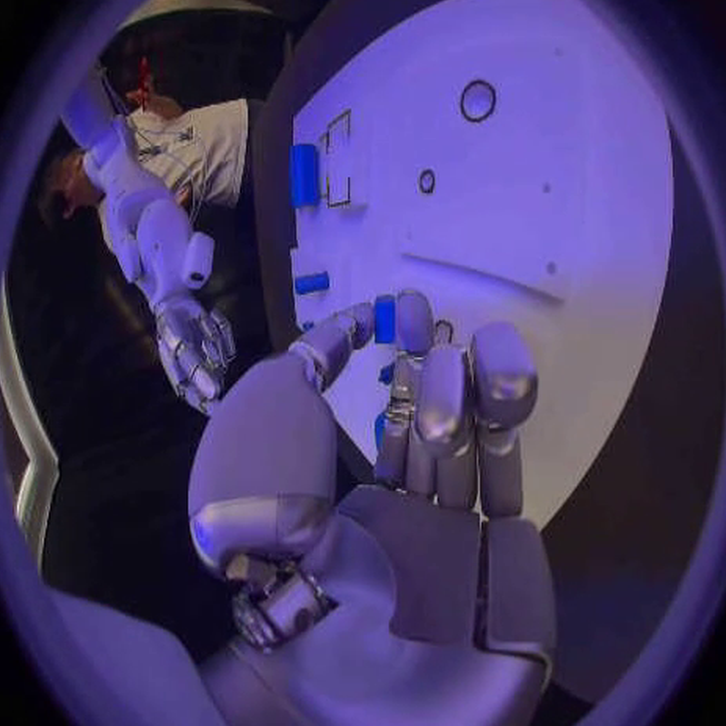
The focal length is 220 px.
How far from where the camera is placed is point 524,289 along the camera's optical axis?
0.09 meters

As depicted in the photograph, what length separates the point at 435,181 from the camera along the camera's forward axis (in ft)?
0.36

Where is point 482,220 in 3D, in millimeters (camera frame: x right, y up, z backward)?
(64, 62, -95)

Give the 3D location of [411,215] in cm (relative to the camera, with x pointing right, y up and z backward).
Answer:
(3.2, 8.0, -13.0)

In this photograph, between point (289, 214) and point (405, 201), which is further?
point (289, 214)

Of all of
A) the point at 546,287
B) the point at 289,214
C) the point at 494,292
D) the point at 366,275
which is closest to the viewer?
the point at 546,287

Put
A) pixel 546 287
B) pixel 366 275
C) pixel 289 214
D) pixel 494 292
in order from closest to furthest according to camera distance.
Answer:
pixel 546 287 → pixel 494 292 → pixel 366 275 → pixel 289 214

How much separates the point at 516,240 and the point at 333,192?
0.15m

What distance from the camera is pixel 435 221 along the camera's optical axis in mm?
118

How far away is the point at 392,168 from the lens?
0.13 metres

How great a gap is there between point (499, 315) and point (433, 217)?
0.06 m

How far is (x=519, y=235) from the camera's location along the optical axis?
0.08 metres

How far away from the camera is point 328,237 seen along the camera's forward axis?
21.7cm

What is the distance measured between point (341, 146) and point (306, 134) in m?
0.11

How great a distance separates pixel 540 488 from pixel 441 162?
185 millimetres

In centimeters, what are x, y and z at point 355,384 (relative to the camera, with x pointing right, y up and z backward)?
(-1.0, -2.1, -25.9)

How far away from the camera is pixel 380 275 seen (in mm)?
171

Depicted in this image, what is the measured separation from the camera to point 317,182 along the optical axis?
20.1 cm

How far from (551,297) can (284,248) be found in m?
0.36

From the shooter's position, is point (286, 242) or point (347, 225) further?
point (286, 242)

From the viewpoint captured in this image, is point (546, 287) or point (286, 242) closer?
point (546, 287)

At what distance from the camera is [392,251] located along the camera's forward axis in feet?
0.51
